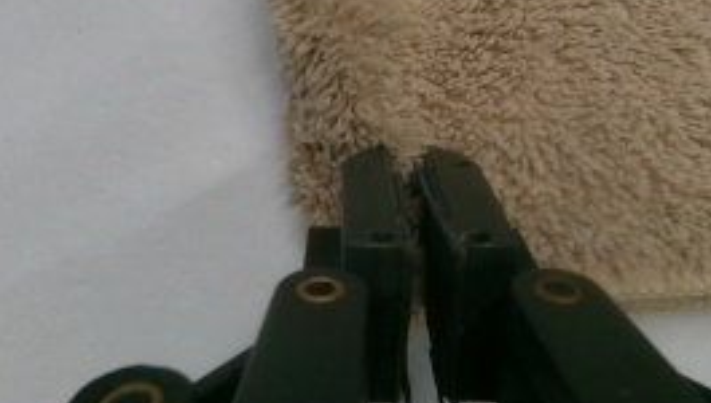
Q: Which is nearest the camera out of the surface at (371, 272) and the surface at (497, 1)?
A: The surface at (371, 272) is in front.
Q: If I'm looking through this camera, how far away is the surface at (213, 92)?
A: It's about 12.1 centimeters away.
Q: is the camera less than 20 centimeters away from the surface at (634, 224)
A: yes
